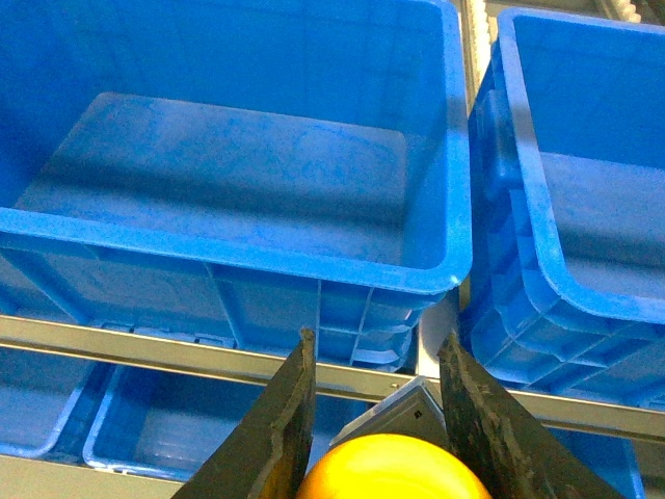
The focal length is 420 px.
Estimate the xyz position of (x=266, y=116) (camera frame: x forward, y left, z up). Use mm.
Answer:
(513, 86, 177)

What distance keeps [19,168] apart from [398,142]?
16.05 inches

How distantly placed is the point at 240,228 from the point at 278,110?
6.83 inches

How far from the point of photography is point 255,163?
1.567ft

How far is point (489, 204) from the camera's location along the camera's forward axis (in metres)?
0.33

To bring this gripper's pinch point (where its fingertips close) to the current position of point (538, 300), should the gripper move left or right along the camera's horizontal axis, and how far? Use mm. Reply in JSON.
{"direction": "right", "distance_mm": 107}

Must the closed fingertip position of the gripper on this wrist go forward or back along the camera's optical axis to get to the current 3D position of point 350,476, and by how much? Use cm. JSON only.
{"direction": "back", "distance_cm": 3.1}

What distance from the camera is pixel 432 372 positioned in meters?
0.34

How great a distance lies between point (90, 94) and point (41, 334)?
303 mm

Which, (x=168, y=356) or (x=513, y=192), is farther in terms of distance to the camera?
(x=168, y=356)

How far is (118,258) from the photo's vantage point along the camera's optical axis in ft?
0.78

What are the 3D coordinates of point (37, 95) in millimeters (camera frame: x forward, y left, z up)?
(432, 310, 173)

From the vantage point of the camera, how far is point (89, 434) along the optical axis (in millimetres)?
652

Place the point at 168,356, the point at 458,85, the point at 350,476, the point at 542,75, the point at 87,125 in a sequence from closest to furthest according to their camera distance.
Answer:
the point at 350,476
the point at 458,85
the point at 168,356
the point at 542,75
the point at 87,125

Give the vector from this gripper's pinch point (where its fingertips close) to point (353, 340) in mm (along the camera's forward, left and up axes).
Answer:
(198, -3, -34)

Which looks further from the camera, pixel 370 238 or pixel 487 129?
pixel 370 238

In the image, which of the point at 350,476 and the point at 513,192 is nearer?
the point at 350,476

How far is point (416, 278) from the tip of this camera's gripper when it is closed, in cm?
12.3

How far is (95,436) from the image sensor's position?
0.65m

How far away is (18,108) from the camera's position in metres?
0.41

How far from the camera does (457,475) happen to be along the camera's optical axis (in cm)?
7.0

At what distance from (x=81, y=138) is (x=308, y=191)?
27.2 centimetres

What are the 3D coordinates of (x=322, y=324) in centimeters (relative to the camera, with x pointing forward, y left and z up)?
(28.3, 1.0, -4.4)

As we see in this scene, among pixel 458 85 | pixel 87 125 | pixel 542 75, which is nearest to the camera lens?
pixel 458 85

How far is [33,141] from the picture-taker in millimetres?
439

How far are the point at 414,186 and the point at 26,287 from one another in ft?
1.07
